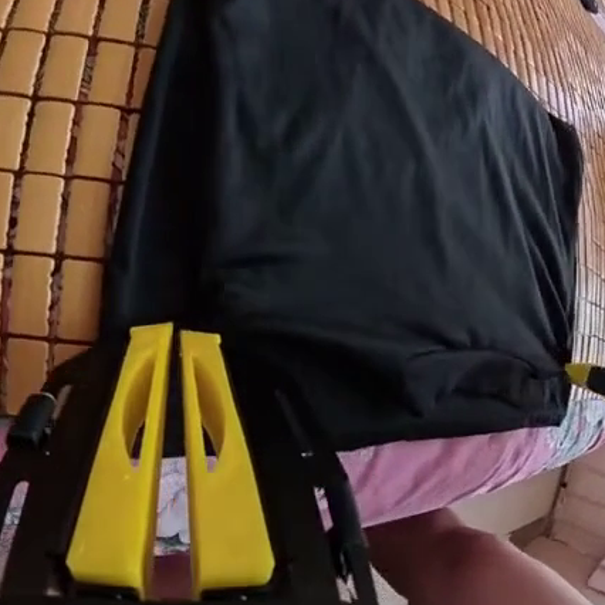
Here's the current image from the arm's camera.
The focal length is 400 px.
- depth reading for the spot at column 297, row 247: 250 mm
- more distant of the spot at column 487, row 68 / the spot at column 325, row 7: The spot at column 487, row 68
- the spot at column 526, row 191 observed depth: 406 mm
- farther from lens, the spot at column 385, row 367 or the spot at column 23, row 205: The spot at column 385, row 367
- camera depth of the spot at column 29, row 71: 170 mm
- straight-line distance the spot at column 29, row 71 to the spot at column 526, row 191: 458 mm
